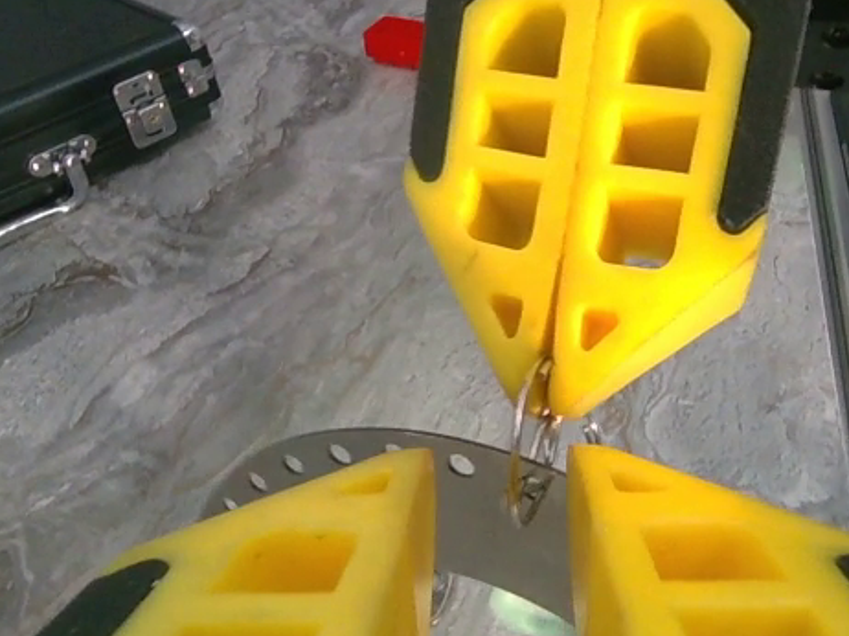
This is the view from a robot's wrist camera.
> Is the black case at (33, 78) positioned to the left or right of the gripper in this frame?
Left
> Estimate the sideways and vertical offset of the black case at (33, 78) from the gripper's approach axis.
24.9 cm left; 2.7 cm down
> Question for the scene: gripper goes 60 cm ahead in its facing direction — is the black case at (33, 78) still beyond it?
No
